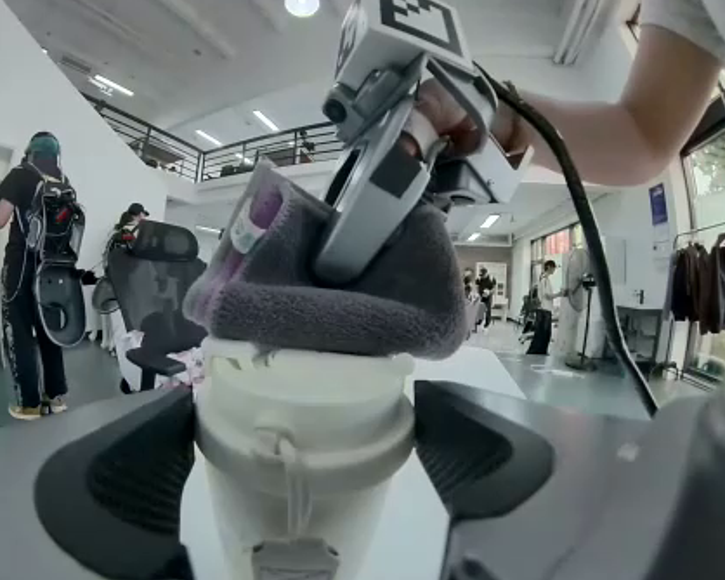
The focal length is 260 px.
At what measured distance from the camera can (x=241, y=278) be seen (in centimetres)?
11.4

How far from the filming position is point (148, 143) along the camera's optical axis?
138.30 inches

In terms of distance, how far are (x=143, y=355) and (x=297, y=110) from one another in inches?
296.76

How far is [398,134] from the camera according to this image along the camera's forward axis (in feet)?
0.406

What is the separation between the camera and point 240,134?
688.4 centimetres

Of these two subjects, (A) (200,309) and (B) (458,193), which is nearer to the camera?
(A) (200,309)

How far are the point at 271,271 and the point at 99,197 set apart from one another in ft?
11.386

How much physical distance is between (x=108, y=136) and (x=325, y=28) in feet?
15.794

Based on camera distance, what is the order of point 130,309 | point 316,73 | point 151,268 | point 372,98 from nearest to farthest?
point 372,98, point 130,309, point 151,268, point 316,73

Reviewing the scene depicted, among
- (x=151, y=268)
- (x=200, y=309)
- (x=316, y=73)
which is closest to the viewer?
(x=200, y=309)

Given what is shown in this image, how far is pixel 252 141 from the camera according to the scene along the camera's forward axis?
4680 millimetres

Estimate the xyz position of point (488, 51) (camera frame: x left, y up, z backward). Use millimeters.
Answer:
(-2478, 4105, -3498)

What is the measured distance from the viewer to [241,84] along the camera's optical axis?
460.5 cm

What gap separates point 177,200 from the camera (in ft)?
14.327

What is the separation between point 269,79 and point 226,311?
22.071 feet

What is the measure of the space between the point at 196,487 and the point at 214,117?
8532 mm

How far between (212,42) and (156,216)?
475.2 centimetres

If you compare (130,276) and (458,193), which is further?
(130,276)

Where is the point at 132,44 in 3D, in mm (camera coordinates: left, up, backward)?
(4862, 5509, -2874)

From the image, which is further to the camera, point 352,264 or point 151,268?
point 151,268

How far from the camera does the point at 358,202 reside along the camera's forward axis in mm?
127

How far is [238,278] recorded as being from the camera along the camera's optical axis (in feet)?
0.374

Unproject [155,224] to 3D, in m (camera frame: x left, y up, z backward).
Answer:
(0.877, 0.269, -0.876)
